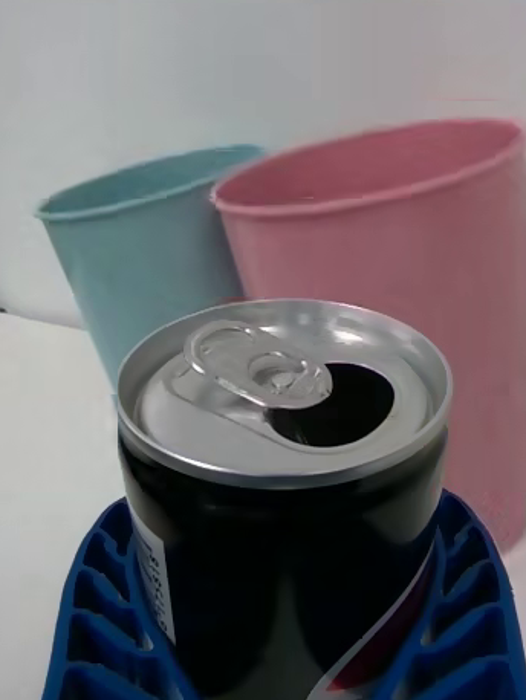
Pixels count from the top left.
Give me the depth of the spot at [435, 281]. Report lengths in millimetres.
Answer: 259 mm.
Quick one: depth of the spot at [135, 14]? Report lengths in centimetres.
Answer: 47.5 cm.
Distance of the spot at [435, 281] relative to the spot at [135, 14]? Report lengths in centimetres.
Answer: 37.4 cm.
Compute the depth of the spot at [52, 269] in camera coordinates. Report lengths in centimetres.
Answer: 78.8 cm.
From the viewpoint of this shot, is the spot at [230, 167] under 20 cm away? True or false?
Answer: False.
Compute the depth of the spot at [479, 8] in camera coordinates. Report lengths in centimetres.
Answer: 31.3 cm.
